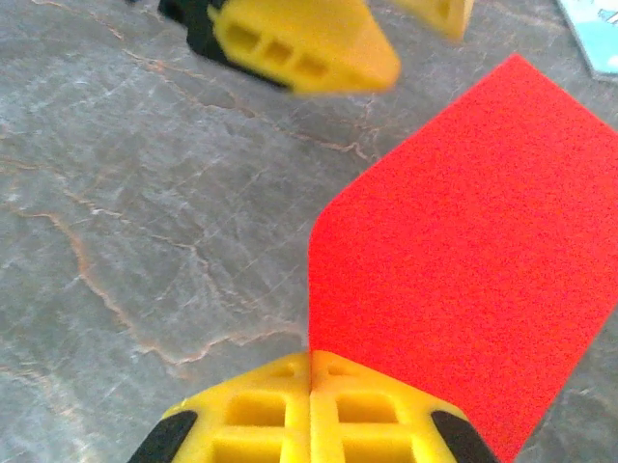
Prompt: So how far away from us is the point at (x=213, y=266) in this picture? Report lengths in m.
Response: It's 0.154 meters away.

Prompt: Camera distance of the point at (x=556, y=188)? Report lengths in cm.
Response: Somewhere near 16.8 centimeters.

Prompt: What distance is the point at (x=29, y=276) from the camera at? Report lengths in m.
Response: The depth is 0.150 meters.

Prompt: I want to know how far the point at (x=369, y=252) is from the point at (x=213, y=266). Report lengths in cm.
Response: roughly 6.3 centimeters

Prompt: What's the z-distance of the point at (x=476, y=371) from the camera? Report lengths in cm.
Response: Its depth is about 13.1 centimeters.

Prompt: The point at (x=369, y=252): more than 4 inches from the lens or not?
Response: Yep.

